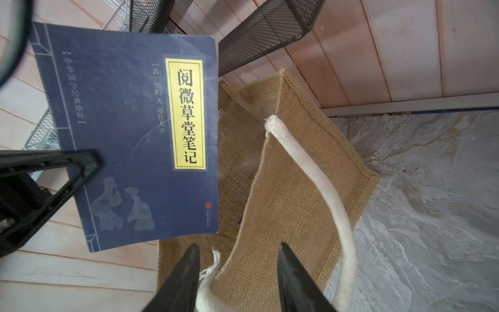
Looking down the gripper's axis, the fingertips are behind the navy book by 6.8 cm.
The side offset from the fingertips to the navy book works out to 8.8 cm left.
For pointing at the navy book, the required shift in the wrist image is up.
